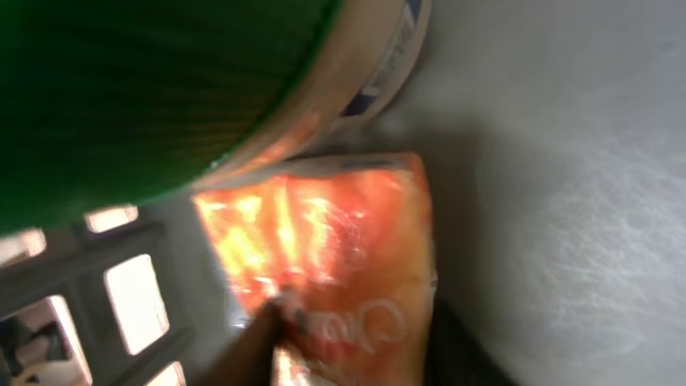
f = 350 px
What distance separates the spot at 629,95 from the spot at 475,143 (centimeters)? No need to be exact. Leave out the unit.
3
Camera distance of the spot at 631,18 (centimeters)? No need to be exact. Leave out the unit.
7
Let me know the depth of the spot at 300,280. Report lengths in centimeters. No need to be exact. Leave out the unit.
8
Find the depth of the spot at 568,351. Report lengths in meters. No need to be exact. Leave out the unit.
0.09
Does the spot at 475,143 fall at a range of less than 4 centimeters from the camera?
No.
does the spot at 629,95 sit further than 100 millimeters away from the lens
No.
